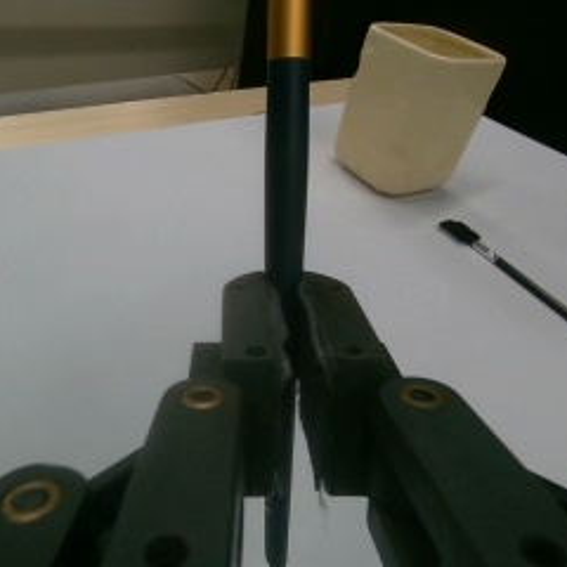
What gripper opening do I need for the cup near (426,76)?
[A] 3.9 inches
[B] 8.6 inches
[A]
